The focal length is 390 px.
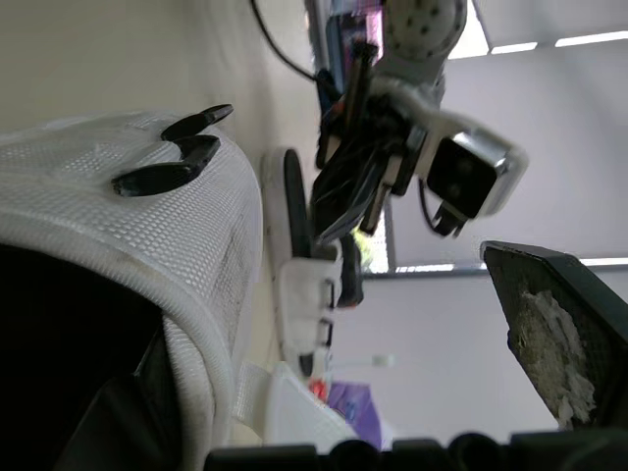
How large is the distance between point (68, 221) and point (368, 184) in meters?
0.170

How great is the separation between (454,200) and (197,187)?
16.1cm

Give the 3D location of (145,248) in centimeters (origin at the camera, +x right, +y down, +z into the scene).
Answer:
(-3.1, 0.2, 6.9)

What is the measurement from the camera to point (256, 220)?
136 mm

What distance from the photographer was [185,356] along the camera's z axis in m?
0.069

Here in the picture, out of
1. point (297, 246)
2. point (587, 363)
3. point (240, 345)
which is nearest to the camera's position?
point (587, 363)

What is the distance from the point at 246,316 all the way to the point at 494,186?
0.505ft

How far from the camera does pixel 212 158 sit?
11.5 cm

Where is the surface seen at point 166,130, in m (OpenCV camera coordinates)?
(-0.049, -0.035, 0.123)

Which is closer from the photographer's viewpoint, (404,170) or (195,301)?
(195,301)

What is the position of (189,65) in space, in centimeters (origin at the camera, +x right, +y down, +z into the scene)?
(-8.5, -11.6, 25.3)

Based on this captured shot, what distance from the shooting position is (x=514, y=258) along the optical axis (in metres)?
0.089

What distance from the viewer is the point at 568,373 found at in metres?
0.070

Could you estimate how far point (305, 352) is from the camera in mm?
475

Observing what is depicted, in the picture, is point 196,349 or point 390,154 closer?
point 196,349

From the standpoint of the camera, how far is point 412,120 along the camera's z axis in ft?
0.704

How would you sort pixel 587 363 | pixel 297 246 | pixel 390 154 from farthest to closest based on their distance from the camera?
pixel 297 246 → pixel 390 154 → pixel 587 363

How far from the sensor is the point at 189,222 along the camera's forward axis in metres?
0.085

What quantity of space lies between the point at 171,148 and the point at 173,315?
0.056 meters

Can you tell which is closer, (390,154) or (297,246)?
(390,154)

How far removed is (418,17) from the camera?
25.2 centimetres

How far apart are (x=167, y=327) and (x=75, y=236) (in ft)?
0.072

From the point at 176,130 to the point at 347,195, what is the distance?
10.4cm
